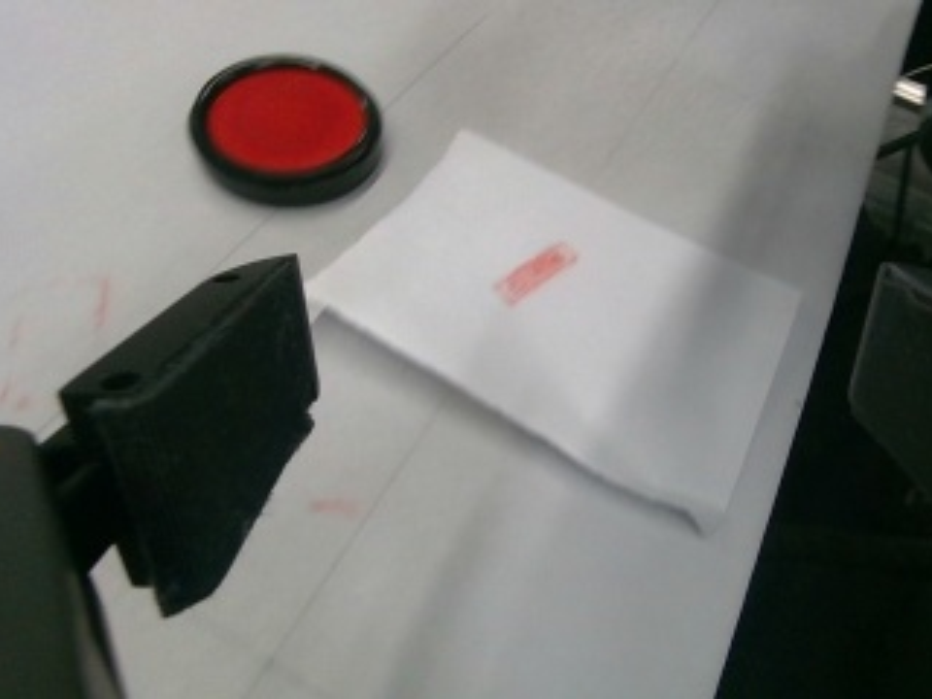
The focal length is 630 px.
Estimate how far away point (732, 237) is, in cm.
26.1
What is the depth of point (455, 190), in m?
0.247
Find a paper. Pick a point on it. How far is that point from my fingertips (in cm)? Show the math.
Where the fingertips would meet: at (569, 322), depth ≈ 10.8 cm
Paper: at (566, 350), depth ≈ 21.8 cm
Forward = object depth − fingertip depth = 21.8 − 10.8 = 11.0 cm
Right of the fingertips ≈ 0.4 cm
Down from the fingertips ≈ 0.5 cm
Distance = √(forward² + right² + down²) = √(11.0² + 0.4² + 0.5²) = 11.0 cm
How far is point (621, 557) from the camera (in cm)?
18.8
